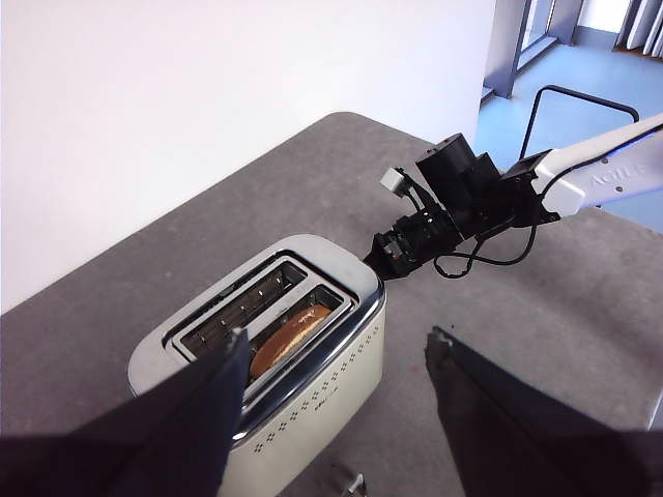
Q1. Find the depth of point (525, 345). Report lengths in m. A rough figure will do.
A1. about 0.64 m

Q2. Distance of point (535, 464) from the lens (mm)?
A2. about 76 mm

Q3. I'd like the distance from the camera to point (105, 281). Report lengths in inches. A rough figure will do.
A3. about 30 in

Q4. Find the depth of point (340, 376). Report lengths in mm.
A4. about 463 mm

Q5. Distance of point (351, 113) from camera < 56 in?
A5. yes

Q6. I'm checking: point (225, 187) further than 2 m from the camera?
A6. no

